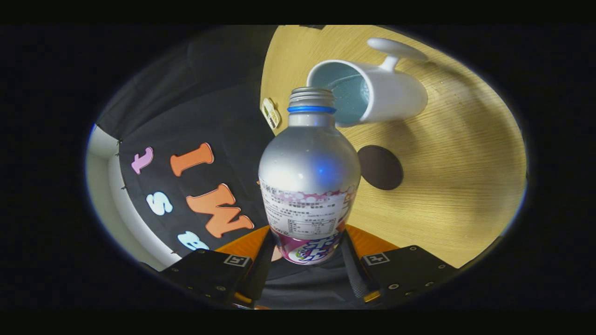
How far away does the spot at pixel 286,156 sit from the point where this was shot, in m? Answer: The spot at pixel 286,156 sits about 0.078 metres away.
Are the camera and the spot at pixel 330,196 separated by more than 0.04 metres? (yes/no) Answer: Yes
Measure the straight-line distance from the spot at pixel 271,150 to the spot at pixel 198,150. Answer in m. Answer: About 0.651 metres.
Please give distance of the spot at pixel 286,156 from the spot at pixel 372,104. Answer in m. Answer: Around 0.068 metres.
